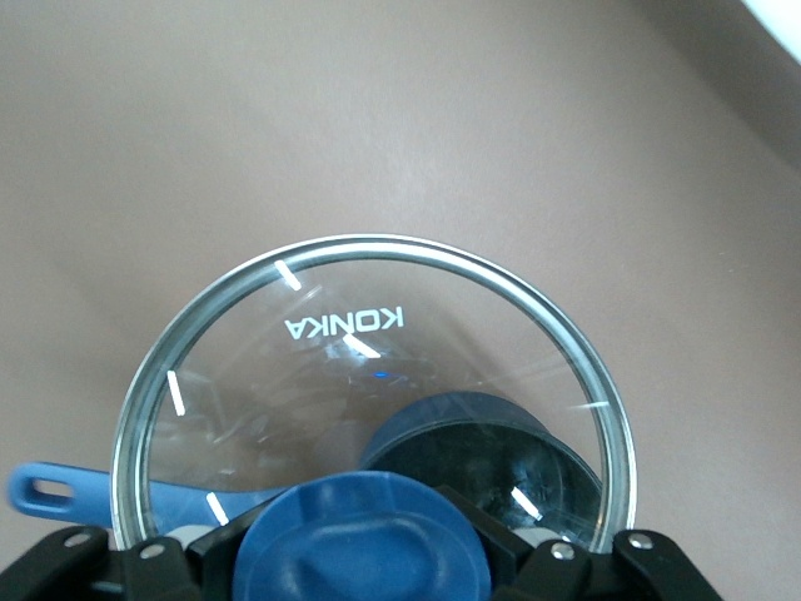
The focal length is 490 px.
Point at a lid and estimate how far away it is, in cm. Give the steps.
Pixel: (273, 381)
Endpoints: (130, 390), (616, 394)
Apparent size = sqrt((616 - 130)**2 + (394 - 390)**2) = 486 px
Physical size ~ 16.0 cm
Depth = focal length * physical size / apparent size = 490 * 16.0 / 486 = 16.1 cm
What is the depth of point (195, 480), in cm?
18.0
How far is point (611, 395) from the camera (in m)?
0.16
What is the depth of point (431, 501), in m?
0.11
